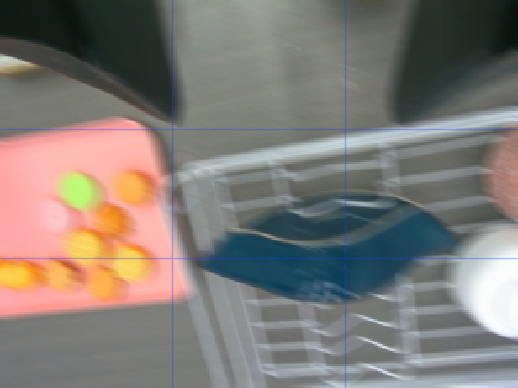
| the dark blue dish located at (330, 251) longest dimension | 166 mm. |
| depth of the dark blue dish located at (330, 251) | 262 mm. |
